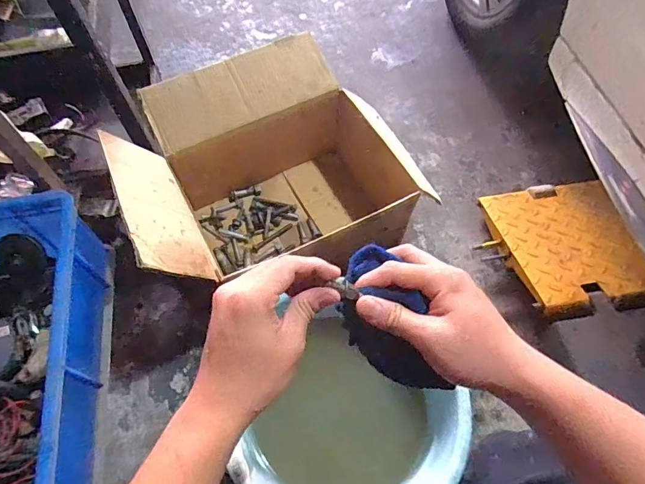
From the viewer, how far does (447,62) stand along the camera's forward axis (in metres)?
1.286

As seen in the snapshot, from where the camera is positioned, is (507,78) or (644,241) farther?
(507,78)

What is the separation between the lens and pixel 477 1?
48.42 inches

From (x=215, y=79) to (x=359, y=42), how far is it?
25.37 inches

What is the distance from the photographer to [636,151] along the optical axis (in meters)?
0.801

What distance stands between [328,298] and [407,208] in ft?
1.876

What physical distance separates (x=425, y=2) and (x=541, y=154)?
2.276 ft

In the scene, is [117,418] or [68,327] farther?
[117,418]

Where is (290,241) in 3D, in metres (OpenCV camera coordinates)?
(-0.076, -0.001, 0.954)

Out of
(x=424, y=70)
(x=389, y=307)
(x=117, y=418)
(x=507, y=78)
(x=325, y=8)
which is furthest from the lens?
(x=325, y=8)

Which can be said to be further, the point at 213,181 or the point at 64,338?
the point at 213,181

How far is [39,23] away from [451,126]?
969 mm

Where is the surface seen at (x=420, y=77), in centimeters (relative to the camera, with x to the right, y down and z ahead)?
(28.2, -47.8, 125.2)

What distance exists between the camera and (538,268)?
87.2cm

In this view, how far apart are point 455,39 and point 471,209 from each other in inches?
25.22

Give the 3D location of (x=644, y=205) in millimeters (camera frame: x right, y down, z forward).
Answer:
(573, -65, 801)

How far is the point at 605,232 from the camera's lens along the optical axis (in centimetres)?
92.3

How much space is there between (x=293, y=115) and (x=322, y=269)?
0.680 metres

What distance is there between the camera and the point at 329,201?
101.7 cm

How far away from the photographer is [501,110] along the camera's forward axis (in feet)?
3.875

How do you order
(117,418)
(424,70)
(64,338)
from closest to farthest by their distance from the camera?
(64,338) → (117,418) → (424,70)

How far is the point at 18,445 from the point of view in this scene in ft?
1.636

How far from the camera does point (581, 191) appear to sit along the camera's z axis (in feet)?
3.329
